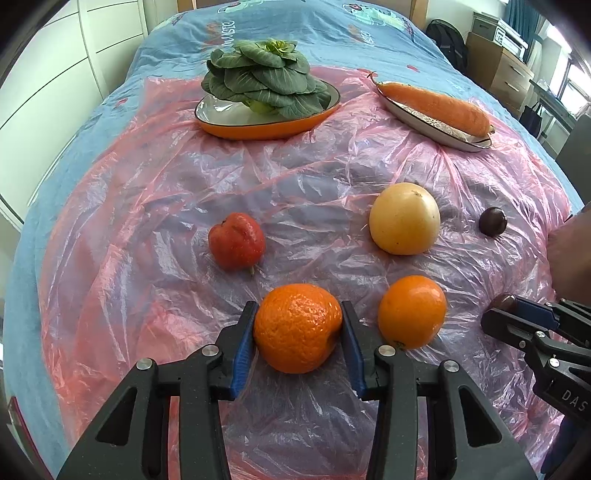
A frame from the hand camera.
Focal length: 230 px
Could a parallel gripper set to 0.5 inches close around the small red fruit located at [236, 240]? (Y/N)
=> N.
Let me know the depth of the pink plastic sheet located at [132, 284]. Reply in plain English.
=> From where the picture was taken, the pink plastic sheet located at [132, 284] is about 4.5 inches away.
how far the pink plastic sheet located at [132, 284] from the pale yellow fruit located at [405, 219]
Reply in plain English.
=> The segment joining the pink plastic sheet located at [132, 284] and the pale yellow fruit located at [405, 219] has a length of 6.8 inches.
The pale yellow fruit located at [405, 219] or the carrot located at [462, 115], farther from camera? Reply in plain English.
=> Between the pale yellow fruit located at [405, 219] and the carrot located at [462, 115], the one lying at greater depth is the carrot.
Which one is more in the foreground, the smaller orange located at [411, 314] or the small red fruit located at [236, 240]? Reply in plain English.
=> Of the smaller orange located at [411, 314] and the small red fruit located at [236, 240], the camera is closer to the smaller orange.
